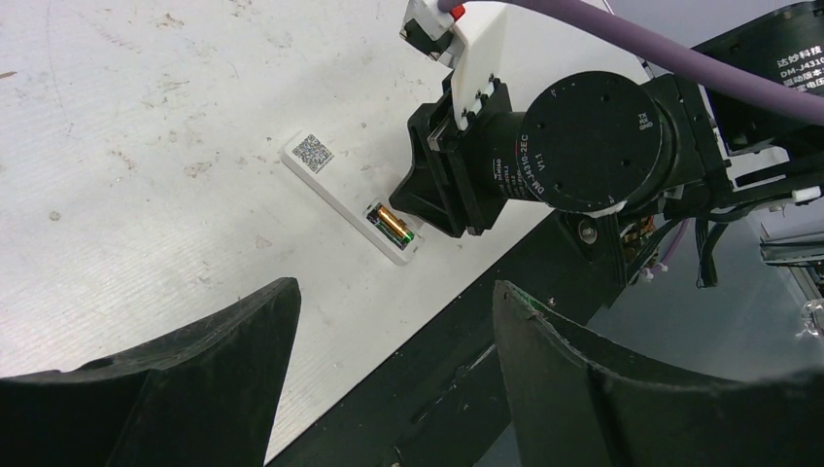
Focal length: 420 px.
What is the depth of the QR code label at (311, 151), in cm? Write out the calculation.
Actual size ≈ 2.8 cm
Edges: (302, 142), (325, 165)
Apparent size = √((325 - 302)² + (165 - 142)²) = 33 px
Depth = focal length × actual size / apparent size = 420 × 2.8 / 33 = 35.6 cm
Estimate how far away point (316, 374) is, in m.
0.353
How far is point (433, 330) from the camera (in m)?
0.408
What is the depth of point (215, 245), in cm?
33.9
